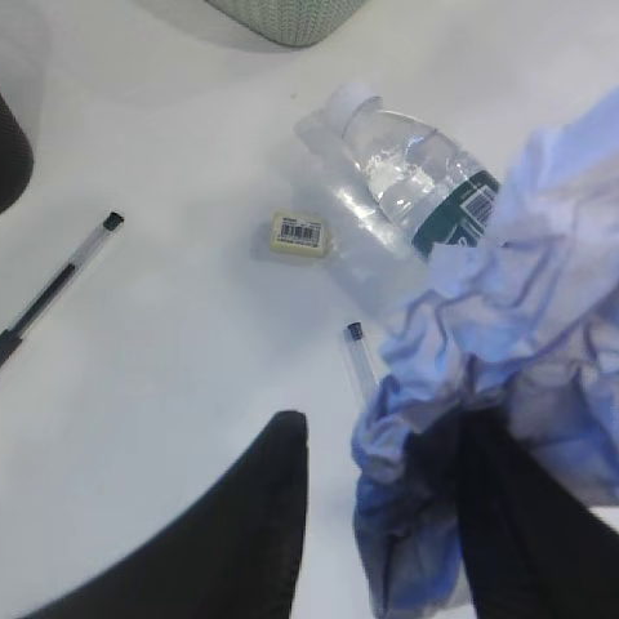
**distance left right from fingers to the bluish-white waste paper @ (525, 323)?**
From here, 2.0 centimeters to the right.

